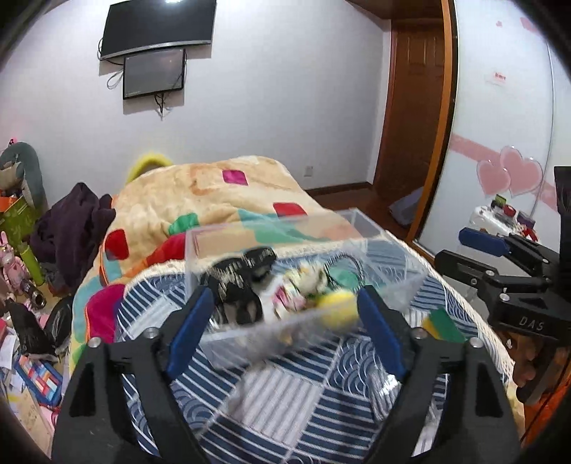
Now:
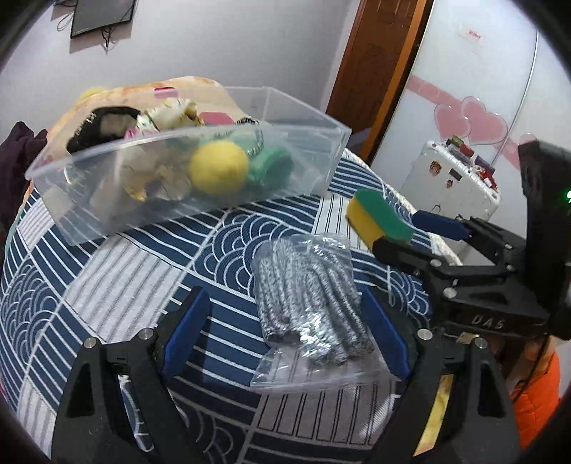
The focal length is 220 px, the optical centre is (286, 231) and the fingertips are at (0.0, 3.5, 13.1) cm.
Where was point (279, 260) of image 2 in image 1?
[383, 374]
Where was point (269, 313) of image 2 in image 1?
[379, 408]
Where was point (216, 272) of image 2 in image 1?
[343, 384]
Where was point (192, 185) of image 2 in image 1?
[324, 328]
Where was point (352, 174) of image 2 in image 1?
[428, 292]
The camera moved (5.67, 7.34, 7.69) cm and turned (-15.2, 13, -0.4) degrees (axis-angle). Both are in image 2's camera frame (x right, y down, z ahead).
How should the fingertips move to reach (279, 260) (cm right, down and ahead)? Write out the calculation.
Same point in image 1: (383, 374)
Lens distortion: too large to triangulate
Depth by eye ≈ 13.5 cm
Right of the camera = (x - centre x) × depth / focal length = (279 - 286) × 13.5 / 220 = -0.4 cm
Down from the camera = (y - centre y) × depth / focal length = (260 - 231) × 13.5 / 220 = 1.8 cm
From the fingertips = (right, down, depth) - fingertips = (-0.4, 1.8, 13.5) - (0.0, 3.5, 13.1) = (-0.4, -1.7, 0.4) cm
If I closed now, would that point be between the fingertips? maybe
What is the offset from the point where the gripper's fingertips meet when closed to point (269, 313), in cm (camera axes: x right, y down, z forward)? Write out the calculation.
Same point in image 1: (379, 408)
Lens distortion: too large to triangulate
Depth by eye ≈ 11.2 cm
Right of the camera ≈ -0.9 cm
Down from the camera ≈ 4.4 cm
From the fingertips = (right, down, depth) - fingertips = (-0.9, 4.4, 11.2) - (0.0, 3.5, 13.1) = (-0.9, 0.9, -1.9) cm
If I closed now, would that point be between the fingertips? yes
